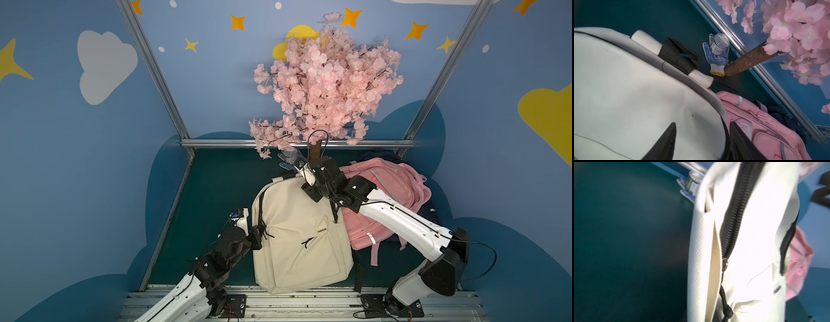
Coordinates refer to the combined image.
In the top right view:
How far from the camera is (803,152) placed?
337 millimetres

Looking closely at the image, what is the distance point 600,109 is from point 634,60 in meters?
0.077

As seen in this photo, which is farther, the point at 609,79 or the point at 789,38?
the point at 789,38

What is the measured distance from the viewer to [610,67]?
4.53 inches

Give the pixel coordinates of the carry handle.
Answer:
(679, 56)

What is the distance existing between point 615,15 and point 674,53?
1.251ft

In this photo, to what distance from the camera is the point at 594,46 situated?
0.107m

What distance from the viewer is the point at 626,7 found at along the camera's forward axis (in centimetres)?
36.1

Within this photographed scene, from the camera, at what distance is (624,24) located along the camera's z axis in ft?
1.118

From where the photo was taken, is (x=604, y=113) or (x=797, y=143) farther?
(x=797, y=143)

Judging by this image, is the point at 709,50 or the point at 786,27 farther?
the point at 709,50

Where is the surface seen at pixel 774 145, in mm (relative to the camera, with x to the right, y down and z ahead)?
(248, 210, 329)

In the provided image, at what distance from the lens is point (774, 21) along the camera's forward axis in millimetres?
167

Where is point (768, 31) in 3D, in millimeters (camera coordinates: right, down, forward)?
(135, -92, 189)

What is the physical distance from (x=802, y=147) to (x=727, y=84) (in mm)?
329

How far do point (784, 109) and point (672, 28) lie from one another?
70.5 centimetres

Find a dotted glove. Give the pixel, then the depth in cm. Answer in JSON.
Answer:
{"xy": [718, 59], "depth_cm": 45.4}

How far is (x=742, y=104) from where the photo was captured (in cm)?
36.3

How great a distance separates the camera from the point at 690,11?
0.494m

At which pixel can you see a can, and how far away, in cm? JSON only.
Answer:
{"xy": [719, 43], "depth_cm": 42.7}
